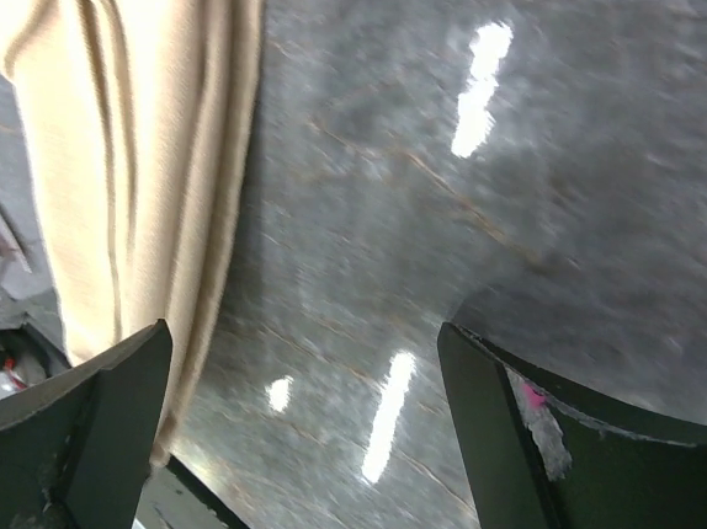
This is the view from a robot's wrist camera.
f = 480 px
lateral correction for the beige napkin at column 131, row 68 - Left
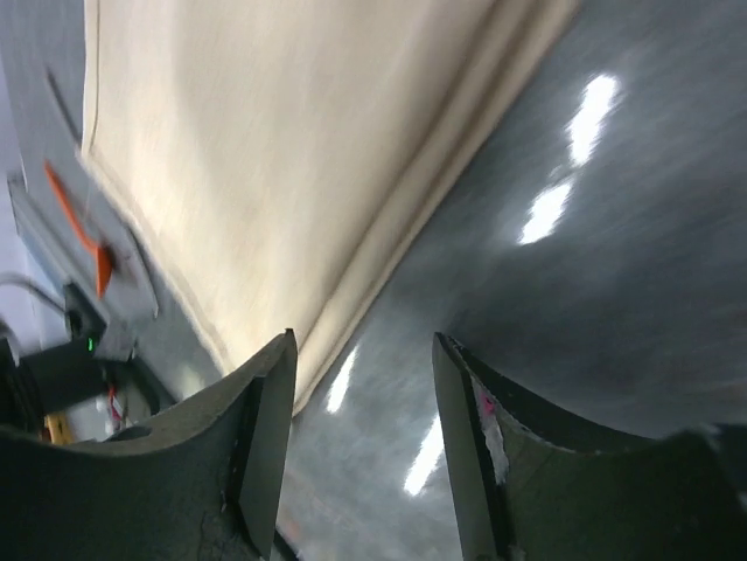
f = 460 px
lateral correction for the beige napkin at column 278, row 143 - Left
